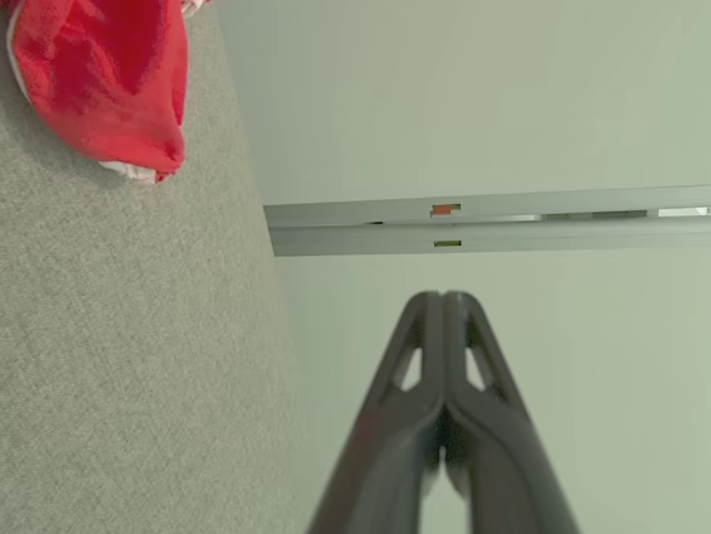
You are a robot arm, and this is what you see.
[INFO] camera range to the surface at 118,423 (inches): 10.1
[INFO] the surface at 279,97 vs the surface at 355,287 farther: surface at 355,287
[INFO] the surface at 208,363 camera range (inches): 13.3
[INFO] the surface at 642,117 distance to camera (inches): 26.7
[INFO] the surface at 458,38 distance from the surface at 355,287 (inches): 13.7
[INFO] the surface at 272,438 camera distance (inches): 17.1
